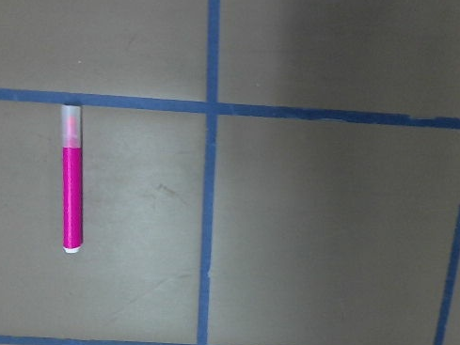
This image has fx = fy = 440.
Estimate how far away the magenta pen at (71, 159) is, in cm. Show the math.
Actual size ≈ 13.5 cm
Opposite edges: (71, 105), (73, 252)
Size in pixels = √((73 - 71)² + (252 - 105)²) = 147 px
Depth = focal length · actual size / size in pixels = 440 · 13.5 / 147 = 40.4 cm
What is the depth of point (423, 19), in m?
0.37
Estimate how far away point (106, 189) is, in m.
0.40
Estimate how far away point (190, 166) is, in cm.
39.9
